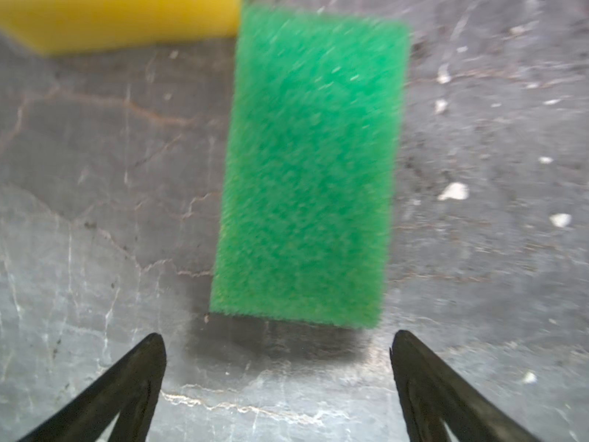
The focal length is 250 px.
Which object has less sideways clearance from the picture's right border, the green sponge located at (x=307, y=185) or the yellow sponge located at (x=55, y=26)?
the green sponge
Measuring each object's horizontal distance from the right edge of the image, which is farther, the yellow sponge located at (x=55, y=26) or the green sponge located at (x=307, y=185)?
the yellow sponge
